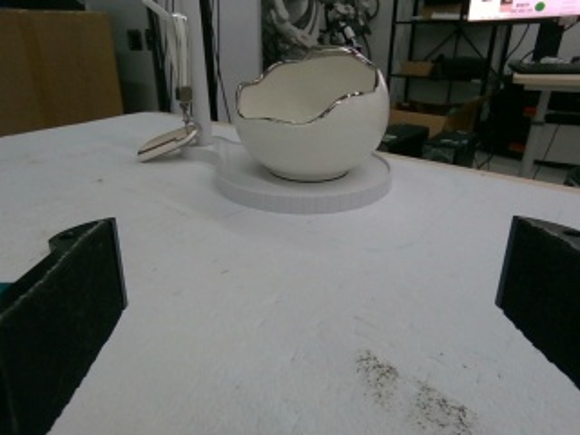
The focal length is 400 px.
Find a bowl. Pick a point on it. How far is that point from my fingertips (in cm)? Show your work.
Where the fingertips would meet: at (299, 239), depth ≈ 11.2 cm
Bowl: at (312, 86), depth ≈ 38.0 cm
Forward = object depth - fingertip depth = 38.0 - 11.2 = 26.8 cm
Right of the fingertips ≈ 3.4 cm
Down from the fingertips ≈ -13.3 cm
Straight-line distance = √(forward² + right² + down²) = √(26.8² + 3.4² + (-13.3)²) = 30.1 cm
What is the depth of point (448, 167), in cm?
40.7
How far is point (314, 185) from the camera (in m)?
0.333
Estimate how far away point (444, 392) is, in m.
0.157
